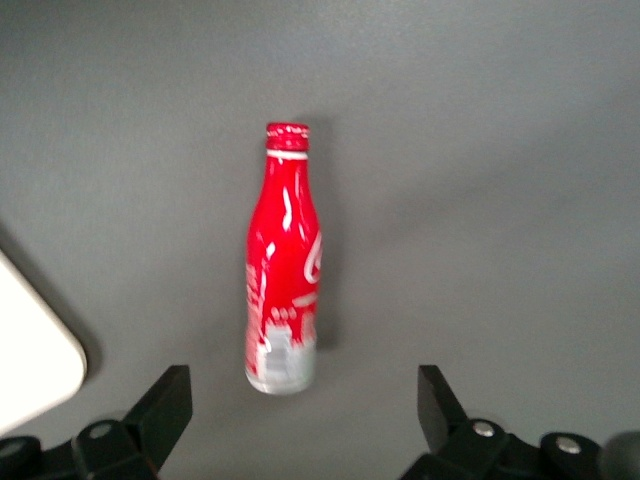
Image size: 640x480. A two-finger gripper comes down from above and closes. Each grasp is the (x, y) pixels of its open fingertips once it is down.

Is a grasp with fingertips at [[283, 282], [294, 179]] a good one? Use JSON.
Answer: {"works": false, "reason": "too_narrow"}

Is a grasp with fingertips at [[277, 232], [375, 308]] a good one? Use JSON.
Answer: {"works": false, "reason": "finger_hits_object"}

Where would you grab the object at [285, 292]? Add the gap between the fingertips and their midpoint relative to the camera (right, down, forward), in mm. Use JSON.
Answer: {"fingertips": [[232, 257], [335, 261]], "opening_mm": 70, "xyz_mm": [-27, 13, 263]}

